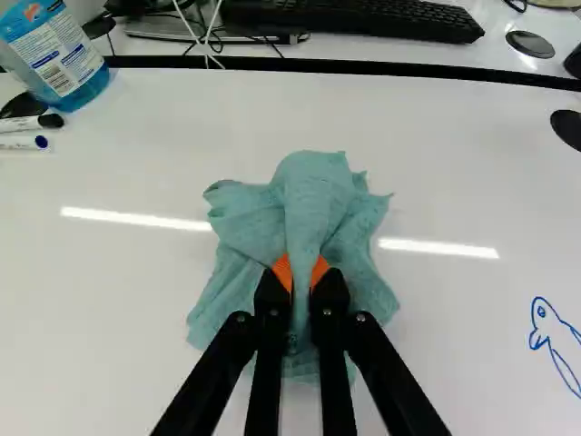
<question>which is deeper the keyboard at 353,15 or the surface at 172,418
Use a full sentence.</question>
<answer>Measured from the camera, the farther of the keyboard at 353,15 and the surface at 172,418 is the keyboard at 353,15.</answer>
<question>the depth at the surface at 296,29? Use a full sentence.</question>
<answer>The surface at 296,29 sits 0.362 meters from the camera.</answer>
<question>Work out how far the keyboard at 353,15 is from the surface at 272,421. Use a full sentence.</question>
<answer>The estimated distance from the surface at 272,421 to the keyboard at 353,15 is 0.513 meters.</answer>
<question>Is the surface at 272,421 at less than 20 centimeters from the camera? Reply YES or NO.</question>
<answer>YES</answer>
